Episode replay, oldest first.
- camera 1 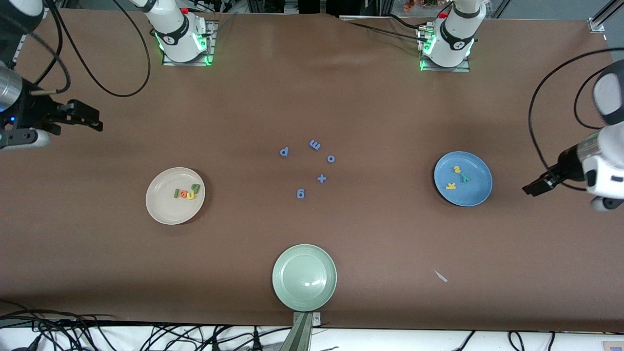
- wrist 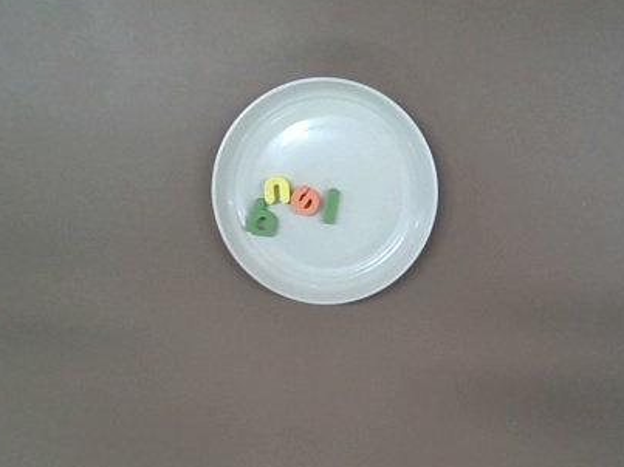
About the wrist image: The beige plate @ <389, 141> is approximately 20.0 centimeters in width.
